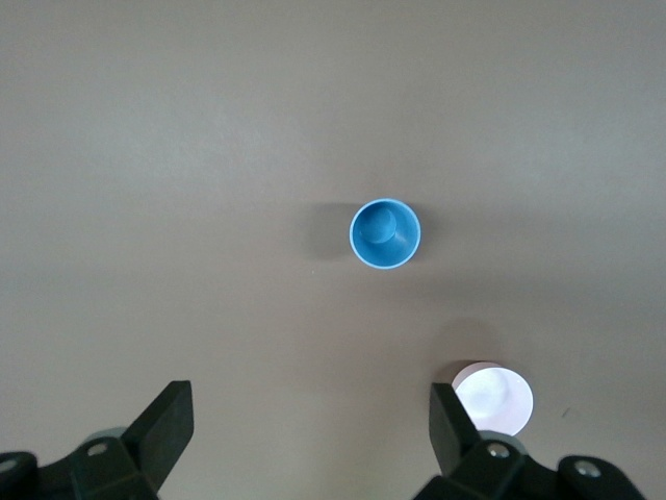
What is the current distance between the fingertips and the blue cup (centimetres)? Reply in plain English. The fingertips are 42.6 centimeters from the blue cup.
